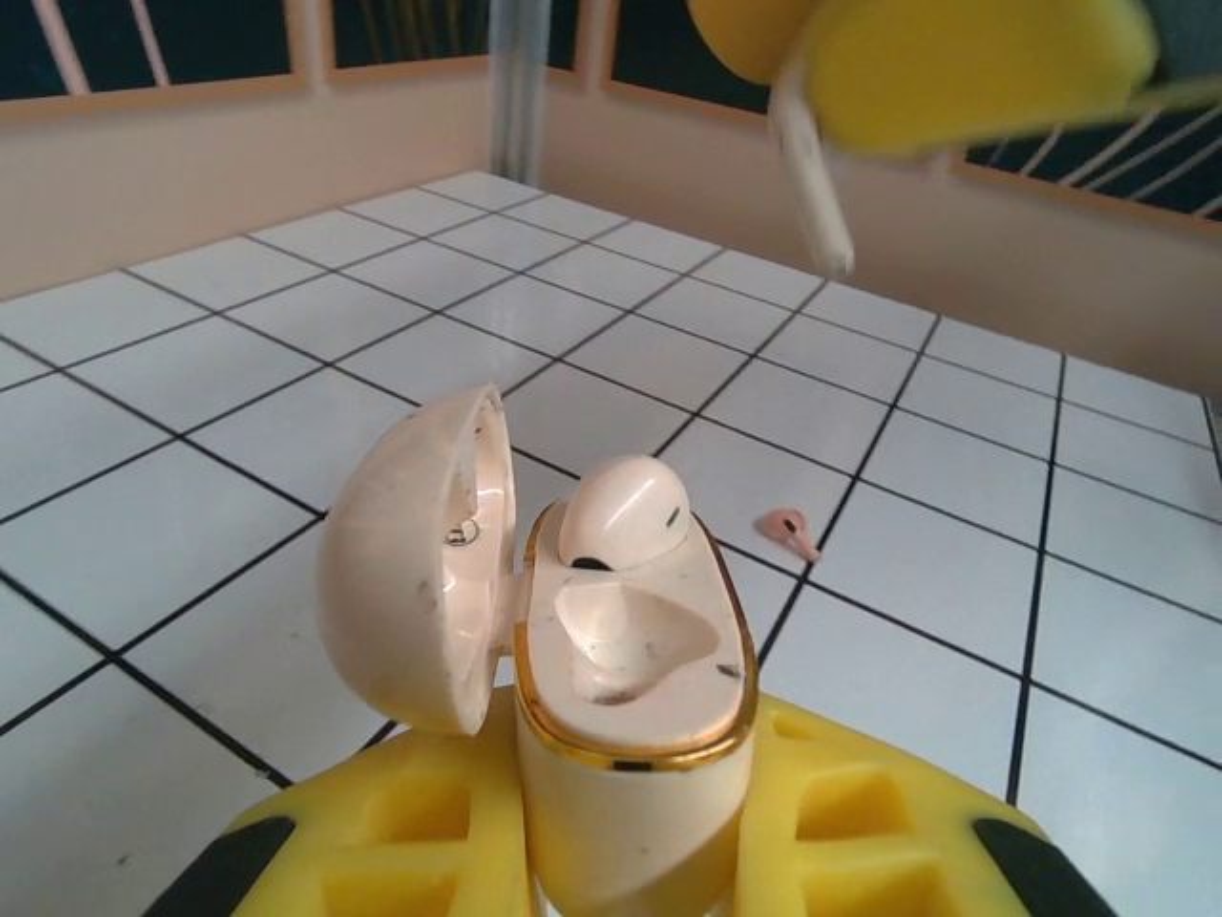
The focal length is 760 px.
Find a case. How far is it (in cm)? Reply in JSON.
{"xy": [627, 784], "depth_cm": 6.0}
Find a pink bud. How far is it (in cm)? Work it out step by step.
Position in the image: (787, 532)
Edges: (764, 513), (817, 545)
Span in pixels = √((817 − 764)² + (545 − 513)²) = 62 px
Actual span ≈ 2.9 cm
Depth = focal length × actual span / span in pixels = 760 × 2.9 / 62 = 35.5 cm
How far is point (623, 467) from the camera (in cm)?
8.8
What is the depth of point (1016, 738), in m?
0.293
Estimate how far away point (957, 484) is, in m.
0.433
